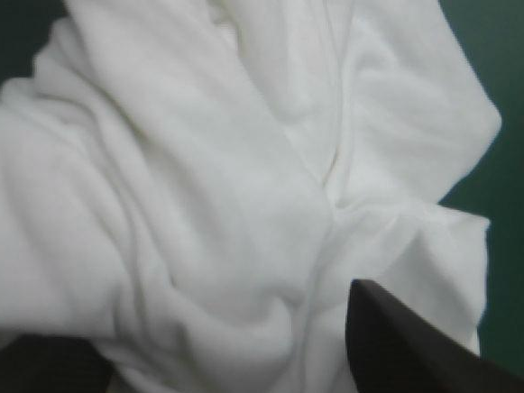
end-effector offset to the cloth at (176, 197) - left: 0.014 m; up: 0.037 m; back: 0.010 m
